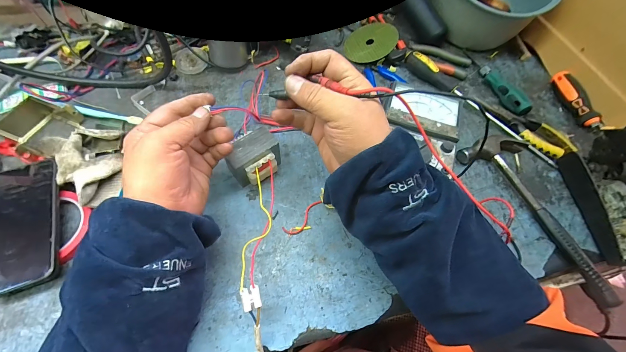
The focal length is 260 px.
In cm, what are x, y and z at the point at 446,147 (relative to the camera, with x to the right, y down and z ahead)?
(18.6, -4.0, 36.9)

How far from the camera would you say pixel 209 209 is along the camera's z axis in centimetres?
35.9

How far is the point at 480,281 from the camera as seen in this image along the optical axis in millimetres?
232

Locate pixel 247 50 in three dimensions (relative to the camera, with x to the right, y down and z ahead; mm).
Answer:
(-116, -222, 467)

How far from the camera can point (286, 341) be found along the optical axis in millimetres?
288

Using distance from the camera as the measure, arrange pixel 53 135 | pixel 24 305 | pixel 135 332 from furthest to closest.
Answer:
pixel 53 135
pixel 24 305
pixel 135 332

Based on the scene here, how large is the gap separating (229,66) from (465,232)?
445mm

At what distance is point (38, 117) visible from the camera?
1.339 feet

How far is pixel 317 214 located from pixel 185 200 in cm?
16.9

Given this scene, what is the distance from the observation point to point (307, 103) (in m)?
0.23

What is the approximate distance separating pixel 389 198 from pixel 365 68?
359 millimetres

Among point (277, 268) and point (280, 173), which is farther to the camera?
point (280, 173)

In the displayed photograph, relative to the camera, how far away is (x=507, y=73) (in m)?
0.52

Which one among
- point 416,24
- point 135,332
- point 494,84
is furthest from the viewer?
point 416,24

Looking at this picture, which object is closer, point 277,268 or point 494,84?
point 277,268

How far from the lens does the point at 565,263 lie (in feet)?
1.12

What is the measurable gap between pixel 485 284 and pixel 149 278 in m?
0.28

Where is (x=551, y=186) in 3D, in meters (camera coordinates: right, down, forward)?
(0.360, 0.015, 0.399)

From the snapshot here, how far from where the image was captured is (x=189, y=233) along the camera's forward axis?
0.762ft

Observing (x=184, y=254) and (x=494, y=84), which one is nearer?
(x=184, y=254)

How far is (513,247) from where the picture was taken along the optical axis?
349 millimetres

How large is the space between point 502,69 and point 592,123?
6.87 inches

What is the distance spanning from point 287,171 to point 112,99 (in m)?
0.32
